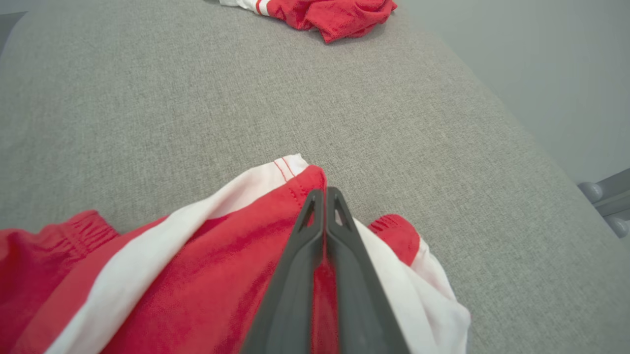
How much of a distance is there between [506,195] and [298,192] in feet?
0.58

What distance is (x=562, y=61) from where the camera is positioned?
1.359ft

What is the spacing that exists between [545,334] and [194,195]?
23.4 centimetres

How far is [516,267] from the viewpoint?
0.524 feet

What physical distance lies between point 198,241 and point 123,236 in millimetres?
31

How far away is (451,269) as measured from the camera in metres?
0.15

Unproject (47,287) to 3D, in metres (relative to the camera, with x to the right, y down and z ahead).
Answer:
(-0.112, 0.047, 0.095)

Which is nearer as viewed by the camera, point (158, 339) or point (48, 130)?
point (158, 339)

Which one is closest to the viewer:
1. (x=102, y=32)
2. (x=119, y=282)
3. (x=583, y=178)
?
(x=119, y=282)

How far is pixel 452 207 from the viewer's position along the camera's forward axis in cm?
17.4

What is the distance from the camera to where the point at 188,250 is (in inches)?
3.93

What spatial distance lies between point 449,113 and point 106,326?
0.27 m

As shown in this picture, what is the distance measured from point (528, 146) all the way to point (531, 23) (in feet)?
1.29

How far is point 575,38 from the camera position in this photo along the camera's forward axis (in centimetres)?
39.0

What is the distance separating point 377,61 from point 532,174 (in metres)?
0.18

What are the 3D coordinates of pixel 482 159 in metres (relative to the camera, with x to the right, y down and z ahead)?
(0.142, -0.014, 0.204)

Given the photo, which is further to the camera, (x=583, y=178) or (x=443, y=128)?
(x=583, y=178)

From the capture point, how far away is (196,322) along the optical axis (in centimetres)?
9.4

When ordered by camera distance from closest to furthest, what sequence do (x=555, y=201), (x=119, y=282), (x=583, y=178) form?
1. (x=119, y=282)
2. (x=555, y=201)
3. (x=583, y=178)

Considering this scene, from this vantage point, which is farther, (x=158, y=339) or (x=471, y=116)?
(x=471, y=116)

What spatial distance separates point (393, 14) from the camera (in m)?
0.31

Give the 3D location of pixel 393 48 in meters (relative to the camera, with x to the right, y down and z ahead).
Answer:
(0.086, -0.139, 0.263)

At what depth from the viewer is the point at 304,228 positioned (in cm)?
8.1
